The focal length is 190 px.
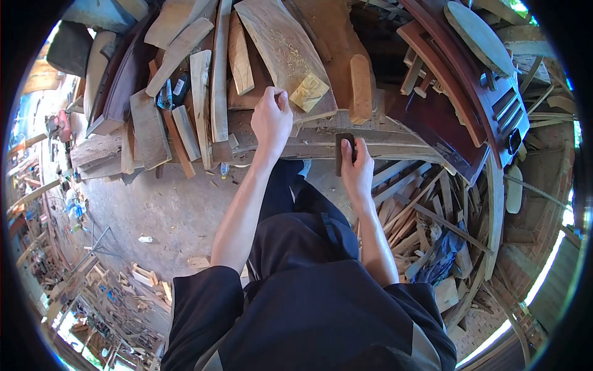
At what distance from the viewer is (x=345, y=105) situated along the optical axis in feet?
1.540

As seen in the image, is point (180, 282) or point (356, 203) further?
point (356, 203)

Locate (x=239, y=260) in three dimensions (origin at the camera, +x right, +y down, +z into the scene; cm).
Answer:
(-12.1, 14.6, 36.1)

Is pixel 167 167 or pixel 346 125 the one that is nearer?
pixel 346 125

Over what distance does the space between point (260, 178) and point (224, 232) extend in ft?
0.430

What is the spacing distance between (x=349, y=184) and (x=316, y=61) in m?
0.307

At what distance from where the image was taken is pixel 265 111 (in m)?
0.340

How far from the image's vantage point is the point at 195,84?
1.391 feet

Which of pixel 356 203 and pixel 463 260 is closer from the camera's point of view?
pixel 356 203

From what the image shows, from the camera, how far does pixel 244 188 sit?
35.2 cm

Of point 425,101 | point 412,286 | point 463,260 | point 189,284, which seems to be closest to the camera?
point 189,284

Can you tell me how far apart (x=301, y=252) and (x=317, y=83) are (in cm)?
41.6

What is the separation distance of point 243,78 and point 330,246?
503mm

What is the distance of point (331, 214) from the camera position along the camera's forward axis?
585mm

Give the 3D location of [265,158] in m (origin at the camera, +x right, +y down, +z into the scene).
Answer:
(-0.058, -0.058, 0.344)

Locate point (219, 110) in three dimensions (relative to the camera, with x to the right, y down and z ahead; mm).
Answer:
(-217, -220, 460)

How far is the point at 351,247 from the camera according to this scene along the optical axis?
19.61 inches

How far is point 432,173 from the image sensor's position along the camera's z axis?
148.6 cm

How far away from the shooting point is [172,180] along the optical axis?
4.636 feet

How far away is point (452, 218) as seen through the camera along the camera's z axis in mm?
1323

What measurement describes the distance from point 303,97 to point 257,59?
0.208 metres

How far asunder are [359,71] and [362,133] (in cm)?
28.6

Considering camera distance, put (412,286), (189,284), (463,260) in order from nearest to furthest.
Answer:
(189,284) → (412,286) → (463,260)
